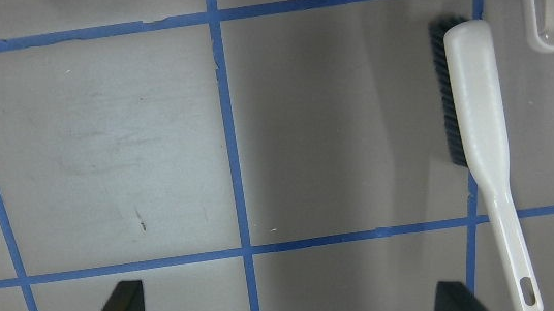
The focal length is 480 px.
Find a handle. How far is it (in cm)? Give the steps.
Location: (513, 252)
Edges: (501, 258), (527, 251)
Apparent size = sqrt((527 - 501)**2 + (258 - 251)**2) = 27 px
Actual size ~ 2.3 cm
Distance = focal length * actual size / apparent size = 480 * 2.3 / 27 = 40.9 cm
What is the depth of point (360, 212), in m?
0.50
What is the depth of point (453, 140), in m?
0.48
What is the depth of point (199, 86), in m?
0.45
